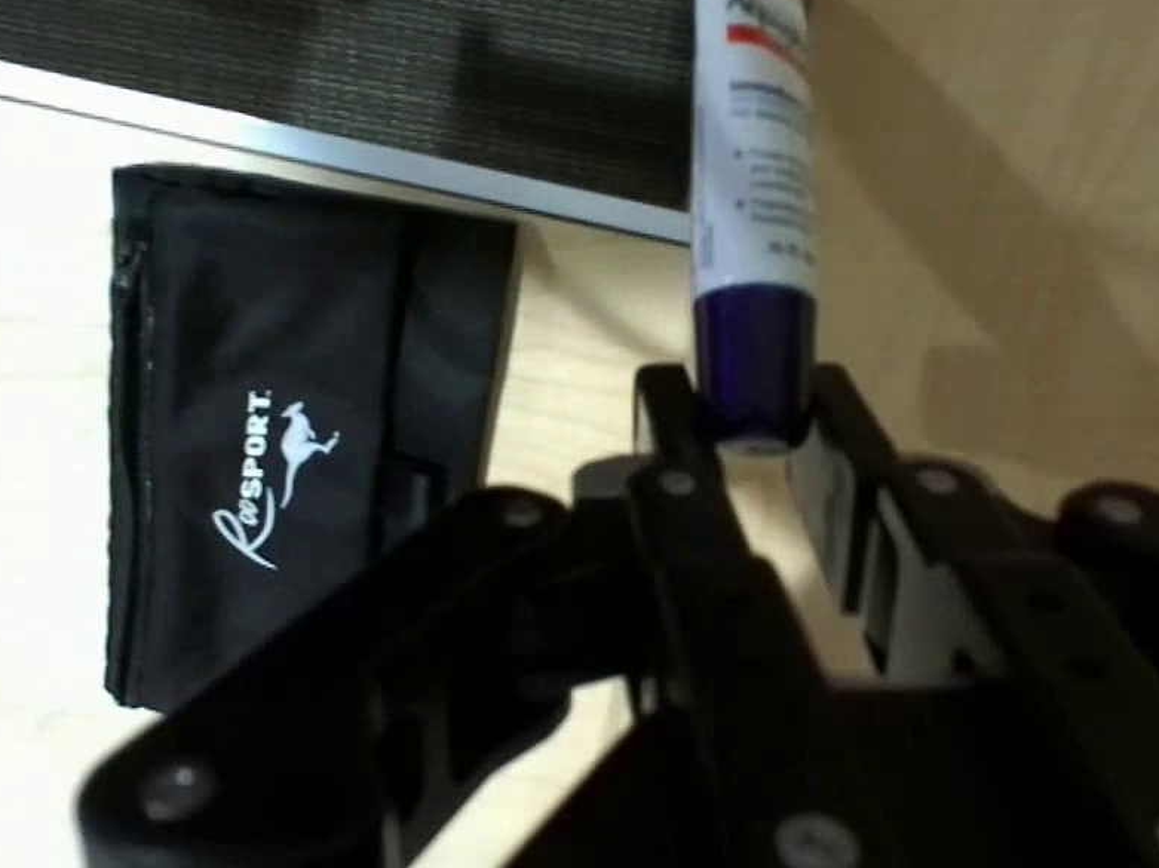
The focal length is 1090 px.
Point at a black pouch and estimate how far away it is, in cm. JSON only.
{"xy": [306, 298], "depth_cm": 28.0}
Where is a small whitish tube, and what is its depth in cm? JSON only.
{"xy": [756, 261], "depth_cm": 15.0}
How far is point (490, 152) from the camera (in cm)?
100.5
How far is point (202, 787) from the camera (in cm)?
8.2
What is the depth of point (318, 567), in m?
0.32
